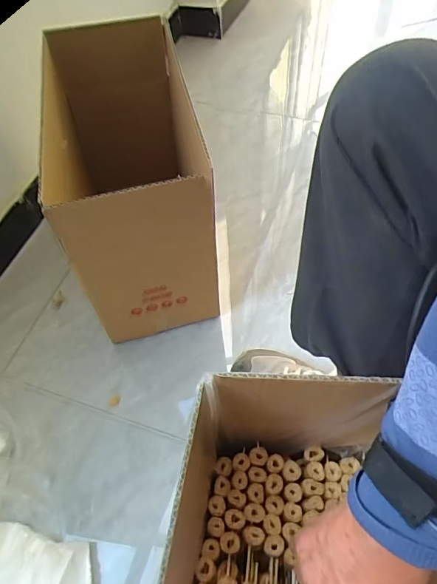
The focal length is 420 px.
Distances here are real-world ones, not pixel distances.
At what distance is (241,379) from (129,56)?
570 millimetres

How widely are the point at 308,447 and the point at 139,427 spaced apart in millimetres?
291

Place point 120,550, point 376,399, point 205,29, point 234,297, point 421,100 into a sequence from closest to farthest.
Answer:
point 421,100 → point 376,399 → point 120,550 → point 234,297 → point 205,29

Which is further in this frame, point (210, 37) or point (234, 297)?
point (210, 37)

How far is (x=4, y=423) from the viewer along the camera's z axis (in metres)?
0.626

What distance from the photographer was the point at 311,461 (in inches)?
17.44

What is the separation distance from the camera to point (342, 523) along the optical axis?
11.90 inches

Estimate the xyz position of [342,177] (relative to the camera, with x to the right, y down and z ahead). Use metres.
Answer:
(0.097, -0.089, 0.328)

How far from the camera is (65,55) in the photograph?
0.659 meters

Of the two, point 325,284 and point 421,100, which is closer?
point 421,100

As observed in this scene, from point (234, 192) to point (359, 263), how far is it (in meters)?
0.603

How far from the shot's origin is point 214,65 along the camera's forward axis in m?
1.088

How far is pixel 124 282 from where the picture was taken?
57.7 centimetres

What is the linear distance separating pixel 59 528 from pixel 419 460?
50.0 cm

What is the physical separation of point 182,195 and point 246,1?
1.330m

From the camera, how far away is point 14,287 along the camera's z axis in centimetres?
81.8

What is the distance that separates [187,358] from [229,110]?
701 millimetres

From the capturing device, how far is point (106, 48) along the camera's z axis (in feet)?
2.133

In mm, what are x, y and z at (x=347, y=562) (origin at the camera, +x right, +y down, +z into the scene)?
(88, 186, 288)

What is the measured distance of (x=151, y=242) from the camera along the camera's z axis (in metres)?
0.520

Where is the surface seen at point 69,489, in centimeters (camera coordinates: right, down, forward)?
(-21.2, 28.0, 59.6)

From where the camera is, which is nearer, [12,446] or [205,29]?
[12,446]

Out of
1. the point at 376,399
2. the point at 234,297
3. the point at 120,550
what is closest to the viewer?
the point at 376,399
